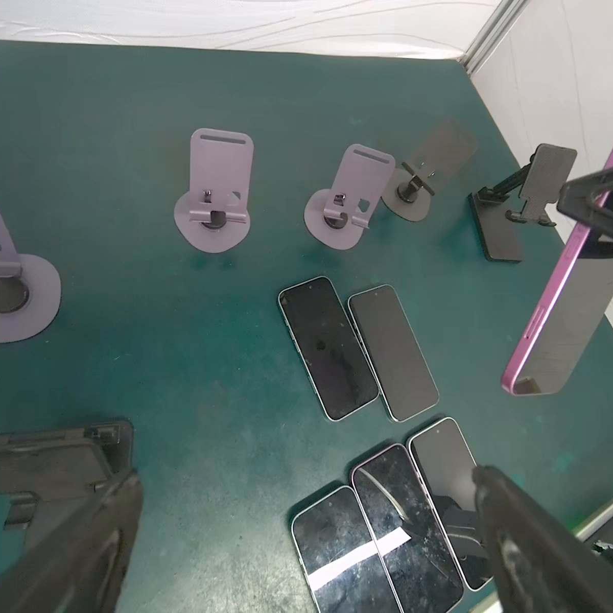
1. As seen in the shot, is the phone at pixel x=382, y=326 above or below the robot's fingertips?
above
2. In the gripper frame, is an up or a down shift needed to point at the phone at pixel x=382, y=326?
down
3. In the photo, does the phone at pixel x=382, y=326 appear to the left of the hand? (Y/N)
N
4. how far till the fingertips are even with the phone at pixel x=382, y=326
298 millimeters
